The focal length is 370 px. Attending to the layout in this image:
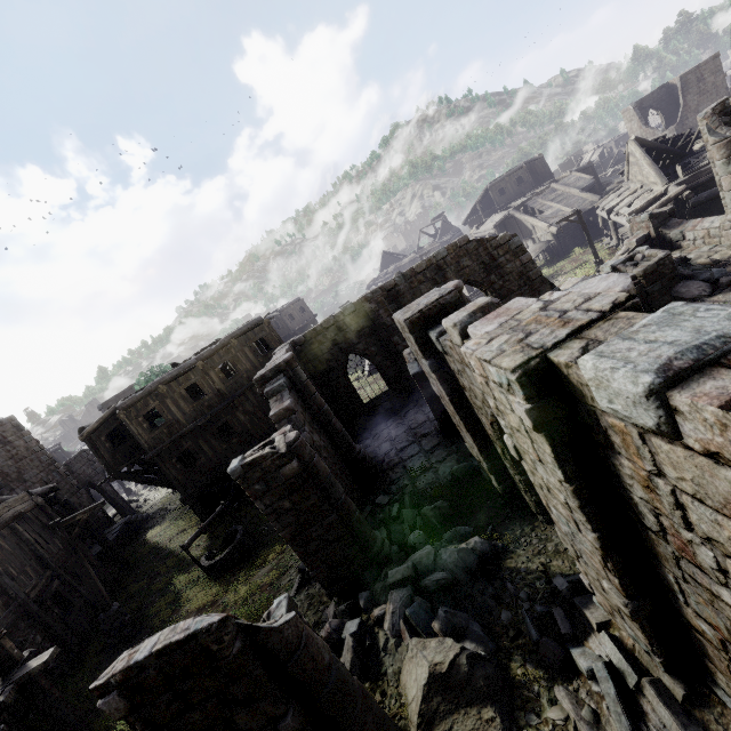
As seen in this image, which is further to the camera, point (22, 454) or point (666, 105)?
point (666, 105)

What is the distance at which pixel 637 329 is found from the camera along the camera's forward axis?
8.51 ft

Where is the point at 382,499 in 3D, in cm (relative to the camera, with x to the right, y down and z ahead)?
(55, 444, 1209)

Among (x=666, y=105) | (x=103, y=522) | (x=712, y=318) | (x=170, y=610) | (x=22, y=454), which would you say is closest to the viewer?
(x=712, y=318)

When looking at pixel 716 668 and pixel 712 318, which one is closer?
pixel 712 318

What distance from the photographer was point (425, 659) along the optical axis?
566 centimetres

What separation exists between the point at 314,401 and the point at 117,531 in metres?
19.4

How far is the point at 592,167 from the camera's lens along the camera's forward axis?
37156mm

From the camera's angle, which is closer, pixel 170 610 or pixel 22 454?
pixel 170 610

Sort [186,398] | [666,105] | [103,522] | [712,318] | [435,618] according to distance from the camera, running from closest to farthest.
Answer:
1. [712,318]
2. [435,618]
3. [186,398]
4. [103,522]
5. [666,105]

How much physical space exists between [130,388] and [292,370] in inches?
1521

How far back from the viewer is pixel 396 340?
17.7 m

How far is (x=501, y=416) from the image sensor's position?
14.5ft

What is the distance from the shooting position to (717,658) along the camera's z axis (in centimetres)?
354

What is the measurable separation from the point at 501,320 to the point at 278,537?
14.2 m

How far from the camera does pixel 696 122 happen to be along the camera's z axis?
124 ft

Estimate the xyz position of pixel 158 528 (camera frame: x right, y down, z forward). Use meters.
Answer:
(-13.09, 10.28, 23.08)

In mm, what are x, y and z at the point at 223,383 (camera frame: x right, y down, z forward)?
(-8067, 1004, 20734)

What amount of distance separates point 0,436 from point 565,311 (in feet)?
104

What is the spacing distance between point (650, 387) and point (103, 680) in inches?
207

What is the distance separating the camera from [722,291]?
12.9m

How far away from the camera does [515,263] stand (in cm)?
1816

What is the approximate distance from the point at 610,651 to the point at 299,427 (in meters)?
8.69
